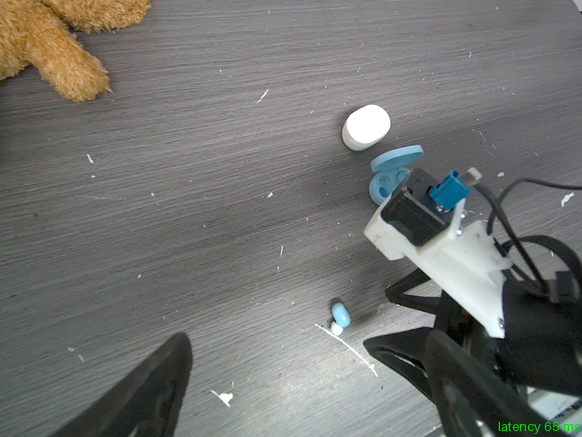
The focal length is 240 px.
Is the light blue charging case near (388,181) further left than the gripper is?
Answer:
no
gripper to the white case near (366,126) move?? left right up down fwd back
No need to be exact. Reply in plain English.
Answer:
The fingertips need to go 3 inches to the right, 2 inches up and 9 inches forward.
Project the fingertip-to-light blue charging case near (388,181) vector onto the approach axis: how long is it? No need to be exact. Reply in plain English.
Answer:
8 inches.
